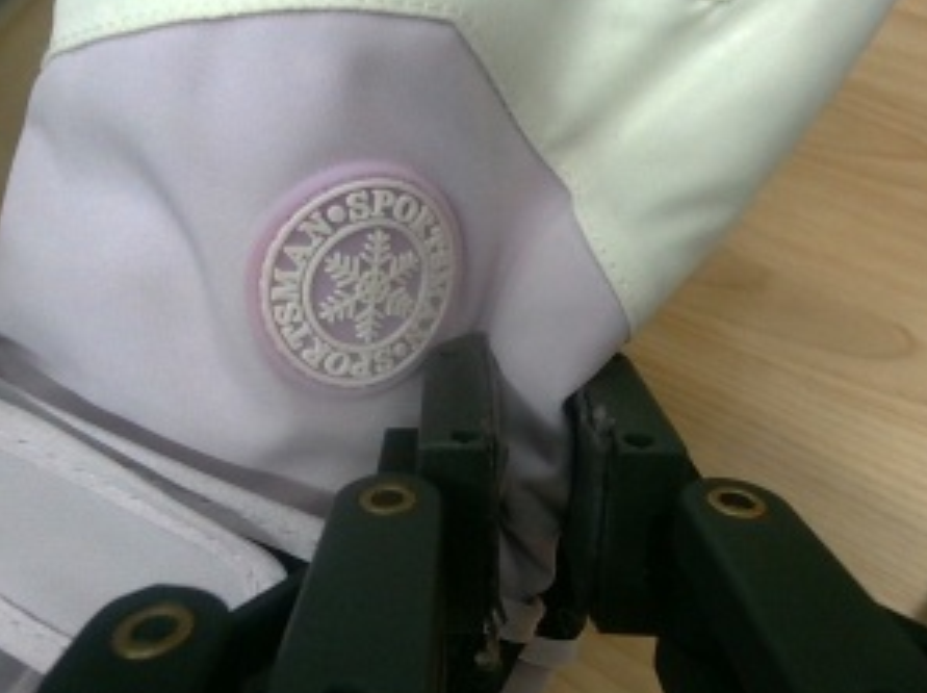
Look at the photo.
A gripper closing on the round snowflake badge near x=360, y=279 needs an opening of about 0.03 meters.
Along the camera's viewing axis, the round snowflake badge near x=360, y=279 is 0.08 meters out.
The segment joining the round snowflake badge near x=360, y=279 and the cloth near x=529, y=460 has a length of 0.03 meters.
The photo places the cloth near x=529, y=460 at a depth of 0.09 meters.
